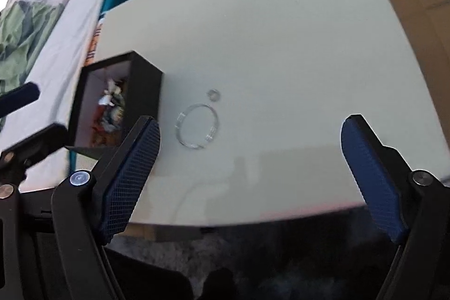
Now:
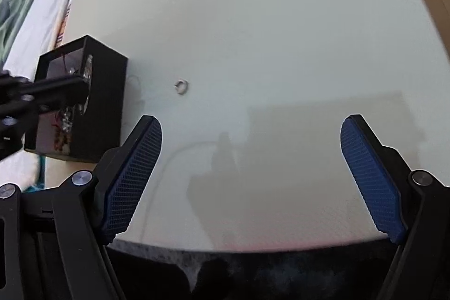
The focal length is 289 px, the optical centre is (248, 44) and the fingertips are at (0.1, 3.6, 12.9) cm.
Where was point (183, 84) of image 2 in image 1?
[215, 93]
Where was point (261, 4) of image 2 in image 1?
[279, 34]
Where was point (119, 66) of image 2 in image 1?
[155, 79]
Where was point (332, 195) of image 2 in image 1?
[334, 188]
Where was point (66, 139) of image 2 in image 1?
[105, 139]
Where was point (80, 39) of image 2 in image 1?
[125, 54]
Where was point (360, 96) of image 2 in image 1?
[357, 106]
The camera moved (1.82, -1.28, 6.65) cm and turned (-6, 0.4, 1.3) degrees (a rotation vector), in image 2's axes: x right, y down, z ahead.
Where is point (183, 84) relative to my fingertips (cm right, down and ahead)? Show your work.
Match in image 1: (215, 93)
Lens distortion: small
With the camera's turn undone = (215, 93) rotated by (6, -0.4, -1.3) degrees = (214, 63)
Shift in x = 214 − 183 = 31 px
Pixels from centre = 214 − 248 = -34 px
Depth = (focal length × move right − pixels from centre × move ahead) / shift = (289 × 1.82 − (-34) × 6.65) / 31 = (525.98 − (-226.1)) / 31 = 752.08 / 31 = 24.3 cm
Right of the camera ≈ -5.6 cm
Down from the camera ≈ 3.5 cm
Offset = (right, down, depth) − fingertips = (-5.6, 3.5, 24.3) − (0.1, 3.6, 12.9) = (-5.7, -0.1, 11.4) cm
Would closing now pinch that exact spot? no
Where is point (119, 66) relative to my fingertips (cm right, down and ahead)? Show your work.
Match in image 1: (155, 79)
Lens distortion: too large to triangulate
Depth ≈ 27.8 cm
Right of the camera ≈ -13.4 cm
Down from the camera ≈ 2.3 cm
Offset = (right, down, depth) − fingertips = (-13.4, 2.3, 27.8) − (0.1, 3.6, 12.9) = (-13.5, -1.3, 14.9) cm
Would closing now pinch that exact spot? no
